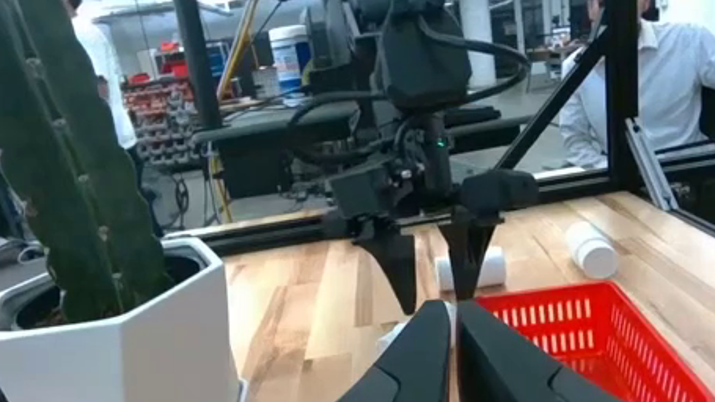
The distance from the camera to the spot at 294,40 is 152cm.
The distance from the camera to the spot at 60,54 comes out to 30cm.
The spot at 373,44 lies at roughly 39cm from the camera.
